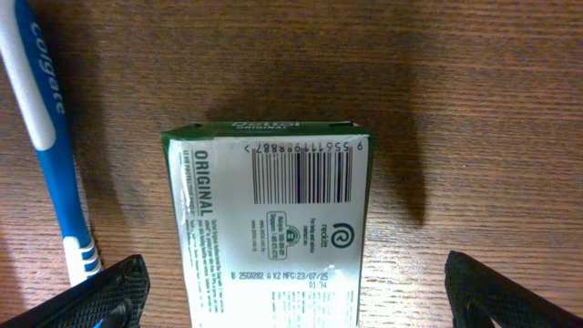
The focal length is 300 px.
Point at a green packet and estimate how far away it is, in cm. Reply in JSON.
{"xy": [270, 178], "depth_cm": 7.7}
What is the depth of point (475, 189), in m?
0.108
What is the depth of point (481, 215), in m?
0.111
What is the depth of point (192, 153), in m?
0.076
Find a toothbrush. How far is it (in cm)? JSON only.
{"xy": [23, 46], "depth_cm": 8.4}
